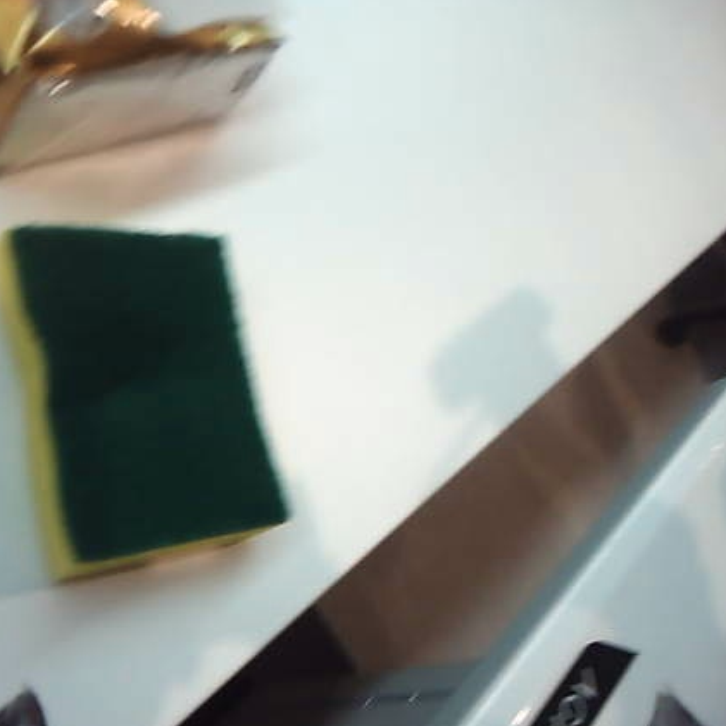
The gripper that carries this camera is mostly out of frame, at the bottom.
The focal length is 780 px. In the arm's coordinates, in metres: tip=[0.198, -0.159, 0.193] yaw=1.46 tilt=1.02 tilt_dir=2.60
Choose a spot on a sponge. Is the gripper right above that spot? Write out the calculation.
Sponge: at (152, 463)
Where the gripper would land: (44, 712)
Gap right in the picture ≈ 0.010 m
Gap up in the picture ≈ 0.071 m
Picture right, in the arm's axes = (cos(yaw), sin(yaw)) = (cos(1.46), sin(1.46)) = (0.111, 0.994)
Picture up, in the arm's axes = (-sin(yaw), cos(yaw)) = (-0.994, 0.111)
Move = gap right × picture right + gap up × picture up = 0.010 × (0.111, 0.994) + 0.071 × (-0.994, 0.111) = (-0.069, 0.018) m
Goal = tip + move = (0.198, -0.159) + (-0.069, 0.018) = (0.129, -0.141) m
Length of the move = √((-0.069)² + 0.018²) = 0.071 m
Lined up (within 0.02 m)? 0.071 ≥ 0.02, so no
